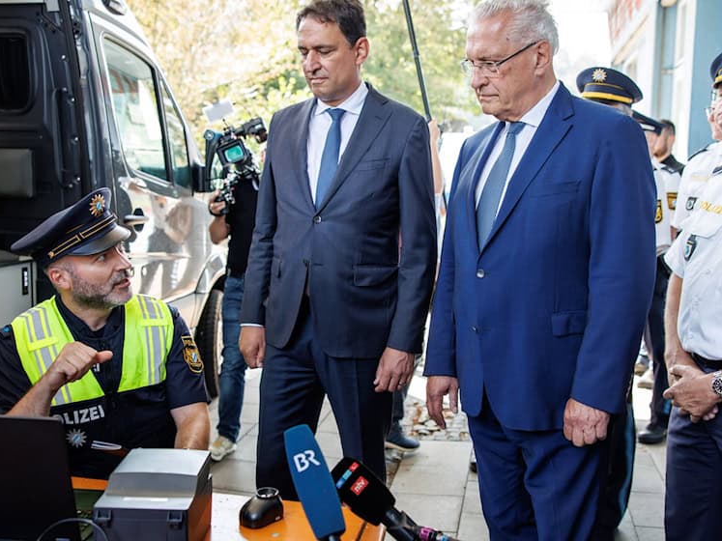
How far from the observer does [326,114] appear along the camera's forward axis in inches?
113

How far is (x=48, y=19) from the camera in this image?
12.8ft

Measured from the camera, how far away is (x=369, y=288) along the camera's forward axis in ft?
8.92

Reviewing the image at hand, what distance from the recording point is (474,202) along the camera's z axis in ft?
7.61

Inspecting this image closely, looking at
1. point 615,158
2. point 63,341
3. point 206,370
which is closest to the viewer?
point 615,158

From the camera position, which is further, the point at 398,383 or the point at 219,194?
the point at 219,194

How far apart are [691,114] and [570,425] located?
6583 millimetres

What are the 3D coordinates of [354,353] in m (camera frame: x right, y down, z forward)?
(-0.02, 0.28, 2.71)

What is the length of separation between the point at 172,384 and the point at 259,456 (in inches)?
20.1

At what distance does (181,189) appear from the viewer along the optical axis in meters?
5.05

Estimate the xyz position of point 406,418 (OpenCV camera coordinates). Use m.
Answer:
(0.30, 0.99, 5.33)

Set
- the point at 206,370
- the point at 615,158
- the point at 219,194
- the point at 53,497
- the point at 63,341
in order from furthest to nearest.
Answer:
the point at 206,370 → the point at 219,194 → the point at 63,341 → the point at 615,158 → the point at 53,497

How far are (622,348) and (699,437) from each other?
0.51 metres

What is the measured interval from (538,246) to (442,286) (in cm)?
43

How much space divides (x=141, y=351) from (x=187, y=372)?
162mm

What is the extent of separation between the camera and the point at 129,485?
1.50 m

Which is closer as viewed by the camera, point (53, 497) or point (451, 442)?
point (53, 497)

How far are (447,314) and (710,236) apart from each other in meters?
0.81

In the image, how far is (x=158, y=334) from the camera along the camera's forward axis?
99.4 inches

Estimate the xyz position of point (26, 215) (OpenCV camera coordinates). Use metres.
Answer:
(-1.71, -0.28, 4.07)

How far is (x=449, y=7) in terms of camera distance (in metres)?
26.2

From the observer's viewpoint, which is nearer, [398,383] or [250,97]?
[398,383]

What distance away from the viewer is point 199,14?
15378 millimetres
